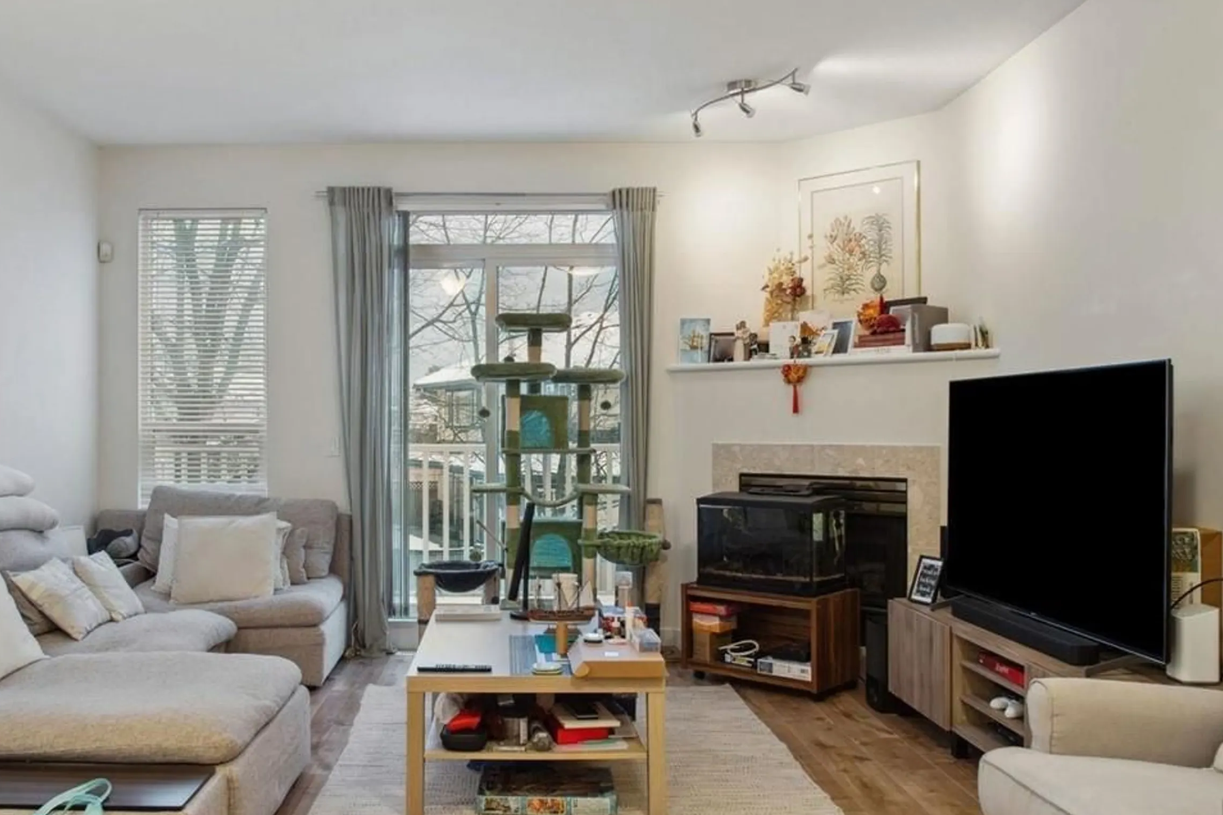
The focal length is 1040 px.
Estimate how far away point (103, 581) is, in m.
4.375
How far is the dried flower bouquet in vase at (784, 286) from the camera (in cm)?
543.0
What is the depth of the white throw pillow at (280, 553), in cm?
497.7
